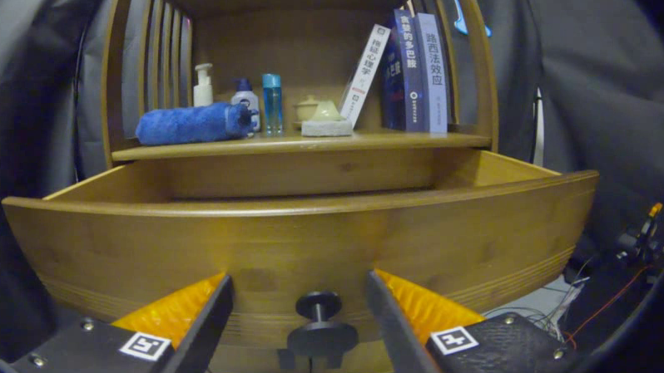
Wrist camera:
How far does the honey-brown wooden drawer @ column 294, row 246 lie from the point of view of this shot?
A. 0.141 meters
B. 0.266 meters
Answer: A
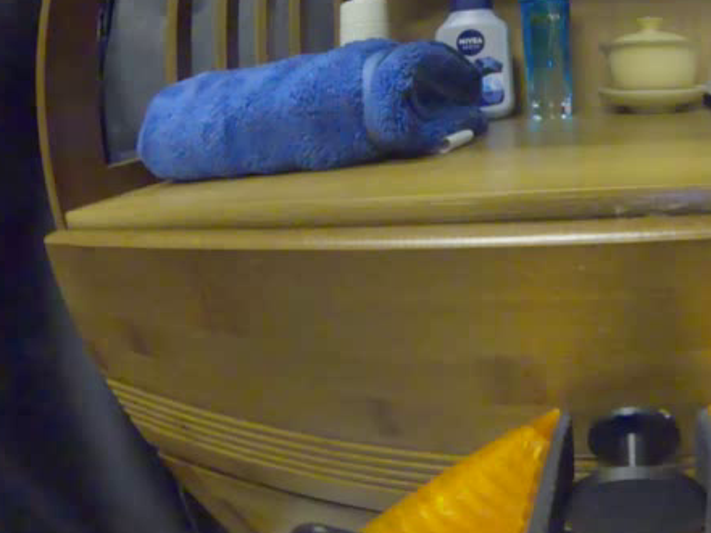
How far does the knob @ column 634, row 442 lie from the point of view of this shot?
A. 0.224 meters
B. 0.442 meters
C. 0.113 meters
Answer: C
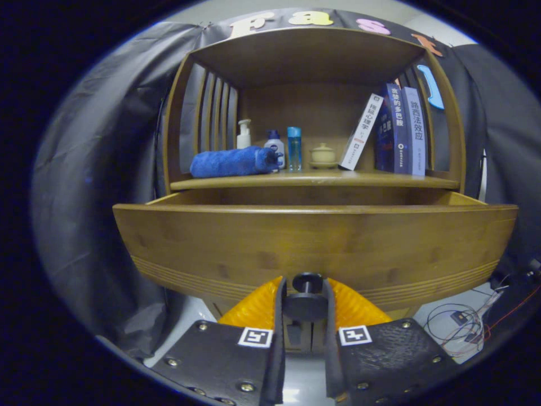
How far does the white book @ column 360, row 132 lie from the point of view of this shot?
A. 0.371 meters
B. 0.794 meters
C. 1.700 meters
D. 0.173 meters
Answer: A
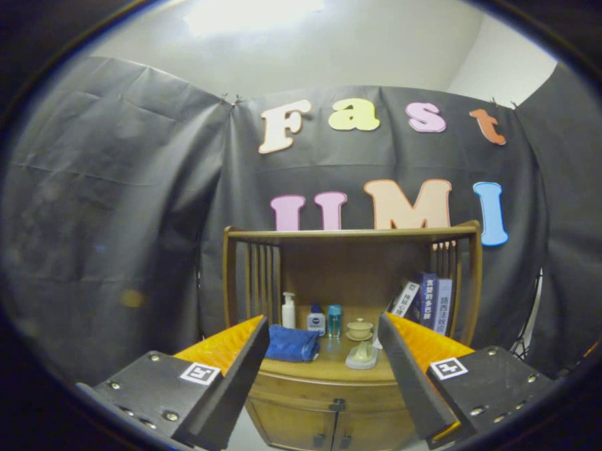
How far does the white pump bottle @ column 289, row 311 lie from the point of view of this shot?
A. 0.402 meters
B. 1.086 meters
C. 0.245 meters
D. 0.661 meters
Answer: D
